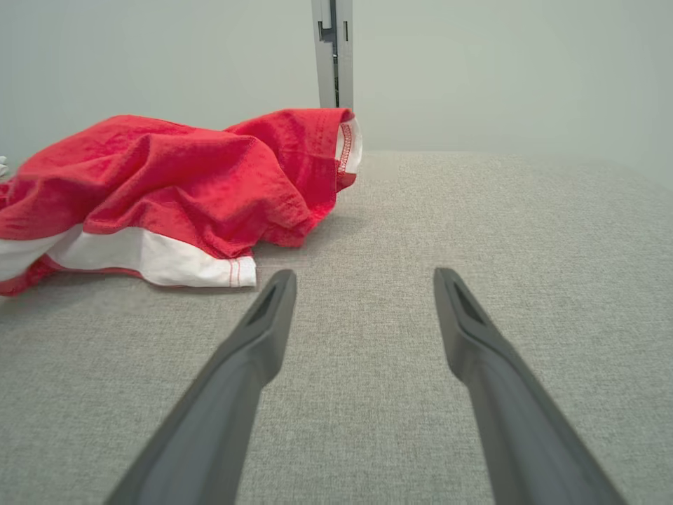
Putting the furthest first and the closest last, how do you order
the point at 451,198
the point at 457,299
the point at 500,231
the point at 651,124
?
the point at 651,124 > the point at 451,198 > the point at 500,231 > the point at 457,299

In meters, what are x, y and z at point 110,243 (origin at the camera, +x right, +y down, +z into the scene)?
(-0.161, -0.007, 0.251)

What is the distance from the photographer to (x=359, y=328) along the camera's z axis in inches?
8.85

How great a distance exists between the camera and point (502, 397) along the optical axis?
6.7cm

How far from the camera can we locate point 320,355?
0.694 feet

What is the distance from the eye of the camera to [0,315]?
0.249 m

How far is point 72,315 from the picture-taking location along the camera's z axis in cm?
24.4

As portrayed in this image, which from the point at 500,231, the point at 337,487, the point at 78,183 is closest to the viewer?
the point at 337,487

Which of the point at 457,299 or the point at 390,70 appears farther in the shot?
the point at 390,70

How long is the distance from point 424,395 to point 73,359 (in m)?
0.216

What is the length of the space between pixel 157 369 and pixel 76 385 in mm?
48

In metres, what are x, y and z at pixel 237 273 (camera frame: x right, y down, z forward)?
(-0.070, 0.015, 0.248)

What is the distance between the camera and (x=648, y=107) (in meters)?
0.703

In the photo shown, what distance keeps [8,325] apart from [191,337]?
13.8 centimetres

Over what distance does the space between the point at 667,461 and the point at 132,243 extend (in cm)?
34.5

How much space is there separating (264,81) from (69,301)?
0.657 meters

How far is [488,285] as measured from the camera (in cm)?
24.9

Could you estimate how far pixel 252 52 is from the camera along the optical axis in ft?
2.399

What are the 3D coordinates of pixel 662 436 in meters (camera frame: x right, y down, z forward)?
(0.173, 0.098, 0.168)

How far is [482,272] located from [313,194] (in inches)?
5.71

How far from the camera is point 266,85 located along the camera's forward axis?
769mm

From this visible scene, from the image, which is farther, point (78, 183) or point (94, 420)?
point (78, 183)

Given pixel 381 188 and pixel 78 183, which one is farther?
pixel 381 188
